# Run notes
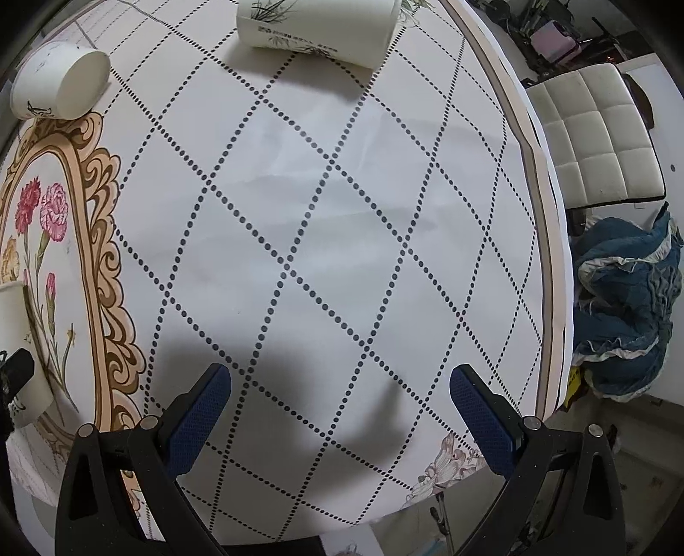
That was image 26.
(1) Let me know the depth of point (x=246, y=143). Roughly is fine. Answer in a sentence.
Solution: From the viewpoint of this photo, point (x=246, y=143) is 12 centimeters away.
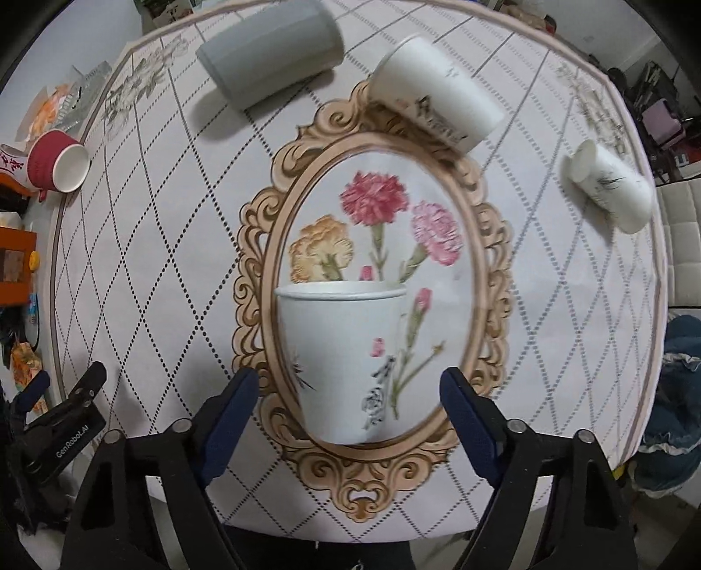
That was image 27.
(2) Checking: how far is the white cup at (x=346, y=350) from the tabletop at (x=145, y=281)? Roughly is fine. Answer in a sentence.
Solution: The real-world distance between the white cup at (x=346, y=350) and the tabletop at (x=145, y=281) is approximately 19 centimeters.
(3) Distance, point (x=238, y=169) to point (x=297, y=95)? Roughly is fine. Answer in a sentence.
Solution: A string stretched from point (x=238, y=169) to point (x=297, y=95) would measure 9 centimeters.
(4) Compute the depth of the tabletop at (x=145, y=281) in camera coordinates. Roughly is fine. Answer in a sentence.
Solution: The camera sees the tabletop at (x=145, y=281) at a depth of 19 centimeters.
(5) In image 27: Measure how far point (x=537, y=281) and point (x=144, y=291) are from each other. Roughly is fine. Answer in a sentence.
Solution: Measured in 3D, the distance from point (x=537, y=281) to point (x=144, y=291) is 34 centimeters.
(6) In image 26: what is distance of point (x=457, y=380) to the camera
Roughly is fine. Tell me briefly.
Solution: The range from the camera to point (x=457, y=380) is 11 centimeters.
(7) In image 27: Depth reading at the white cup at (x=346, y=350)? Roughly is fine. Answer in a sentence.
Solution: The range from the camera to the white cup at (x=346, y=350) is 12 centimeters.
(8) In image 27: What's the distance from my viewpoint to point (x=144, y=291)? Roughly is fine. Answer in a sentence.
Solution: The estimated depth of point (x=144, y=291) from the camera is 19 centimeters.
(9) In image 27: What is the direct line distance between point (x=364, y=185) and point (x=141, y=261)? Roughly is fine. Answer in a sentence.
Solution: In the real scene, point (x=364, y=185) and point (x=141, y=261) are separated by 20 centimeters, point to point.
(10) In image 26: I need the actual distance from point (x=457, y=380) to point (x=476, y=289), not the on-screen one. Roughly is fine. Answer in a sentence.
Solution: Measured in 3D, the distance from point (x=457, y=380) to point (x=476, y=289) is 8 centimeters.
